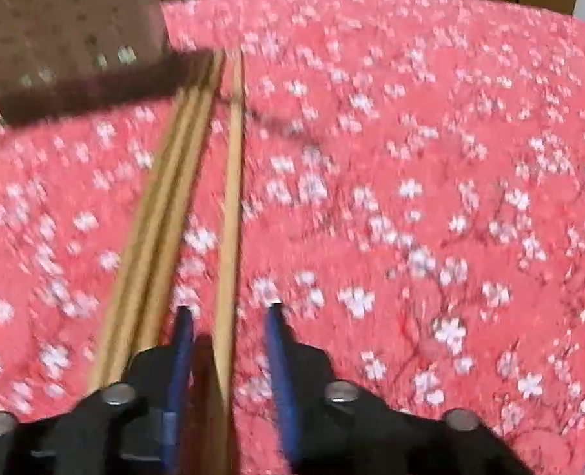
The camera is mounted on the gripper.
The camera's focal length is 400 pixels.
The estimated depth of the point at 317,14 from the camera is 28.1 cm.
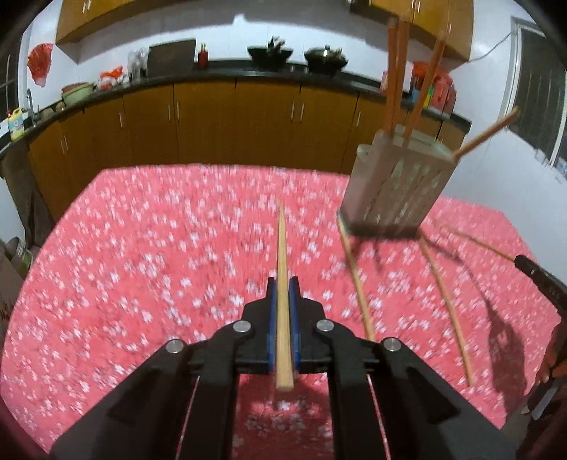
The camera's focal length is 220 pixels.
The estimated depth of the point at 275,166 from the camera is 145.6 cm.
